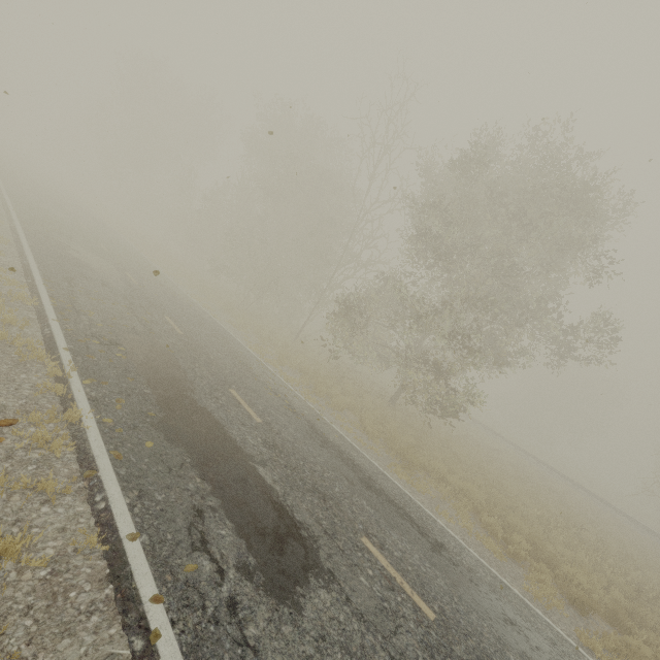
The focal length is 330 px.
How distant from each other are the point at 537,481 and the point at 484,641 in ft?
67.1

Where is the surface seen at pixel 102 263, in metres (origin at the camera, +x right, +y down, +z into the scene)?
(-9.93, -2.91, 14.41)

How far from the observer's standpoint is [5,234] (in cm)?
1195

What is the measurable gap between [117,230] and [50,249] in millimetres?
17888

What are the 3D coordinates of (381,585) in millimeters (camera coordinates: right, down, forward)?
(784, 3919, 5066)

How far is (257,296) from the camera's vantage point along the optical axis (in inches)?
1019

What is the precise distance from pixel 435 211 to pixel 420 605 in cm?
1425

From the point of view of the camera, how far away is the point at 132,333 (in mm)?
9094

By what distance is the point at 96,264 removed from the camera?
541 inches

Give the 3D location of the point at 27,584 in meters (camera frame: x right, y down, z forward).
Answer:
(-2.82, 2.37, 3.07)

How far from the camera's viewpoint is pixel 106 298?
10633mm

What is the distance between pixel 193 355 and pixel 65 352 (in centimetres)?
347

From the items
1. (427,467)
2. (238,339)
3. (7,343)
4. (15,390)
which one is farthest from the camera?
(238,339)

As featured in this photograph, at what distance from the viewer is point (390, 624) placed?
14.7ft

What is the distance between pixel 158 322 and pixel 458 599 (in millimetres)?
10775

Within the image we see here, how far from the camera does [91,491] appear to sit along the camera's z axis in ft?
13.8

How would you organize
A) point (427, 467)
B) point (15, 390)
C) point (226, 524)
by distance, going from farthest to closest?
point (427, 467), point (15, 390), point (226, 524)

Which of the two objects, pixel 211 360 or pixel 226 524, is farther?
pixel 211 360

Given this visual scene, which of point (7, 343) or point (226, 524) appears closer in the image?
point (226, 524)

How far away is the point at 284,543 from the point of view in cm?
484

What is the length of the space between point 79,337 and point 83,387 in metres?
2.17

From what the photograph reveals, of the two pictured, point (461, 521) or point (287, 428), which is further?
point (461, 521)
